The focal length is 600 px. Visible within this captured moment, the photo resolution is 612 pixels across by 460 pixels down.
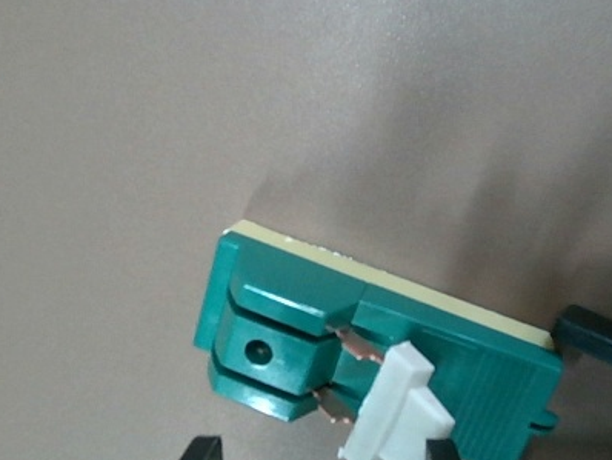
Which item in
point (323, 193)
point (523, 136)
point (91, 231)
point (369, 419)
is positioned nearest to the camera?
point (369, 419)

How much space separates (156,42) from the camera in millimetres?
213

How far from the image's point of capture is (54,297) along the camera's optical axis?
0.818ft

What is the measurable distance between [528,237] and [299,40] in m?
0.100

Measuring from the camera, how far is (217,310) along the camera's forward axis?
0.200m

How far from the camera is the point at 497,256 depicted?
19.8 centimetres

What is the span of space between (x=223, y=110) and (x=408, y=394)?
0.380 feet

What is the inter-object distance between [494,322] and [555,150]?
59 mm

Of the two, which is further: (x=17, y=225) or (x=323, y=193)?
(x=17, y=225)

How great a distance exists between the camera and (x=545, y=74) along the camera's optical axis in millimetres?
182

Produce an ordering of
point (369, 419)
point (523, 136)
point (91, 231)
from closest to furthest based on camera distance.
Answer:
point (369, 419)
point (523, 136)
point (91, 231)

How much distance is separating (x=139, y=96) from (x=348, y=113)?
0.249 feet

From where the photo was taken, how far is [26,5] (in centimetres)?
22.3

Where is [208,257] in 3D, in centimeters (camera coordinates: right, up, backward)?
(-3.6, -1.1, -22.7)

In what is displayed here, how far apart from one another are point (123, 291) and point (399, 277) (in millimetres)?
110

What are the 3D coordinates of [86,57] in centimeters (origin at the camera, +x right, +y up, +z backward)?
(-7.7, 6.1, -22.1)

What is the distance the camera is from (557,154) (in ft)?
0.610

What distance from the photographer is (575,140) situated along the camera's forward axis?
18.4 cm

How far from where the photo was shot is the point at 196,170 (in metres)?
0.220

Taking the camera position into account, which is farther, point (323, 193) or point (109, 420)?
point (109, 420)

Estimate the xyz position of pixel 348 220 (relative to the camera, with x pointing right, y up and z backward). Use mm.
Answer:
(15, 3, -209)

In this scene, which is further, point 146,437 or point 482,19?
point 146,437

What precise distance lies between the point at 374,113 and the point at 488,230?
55 mm
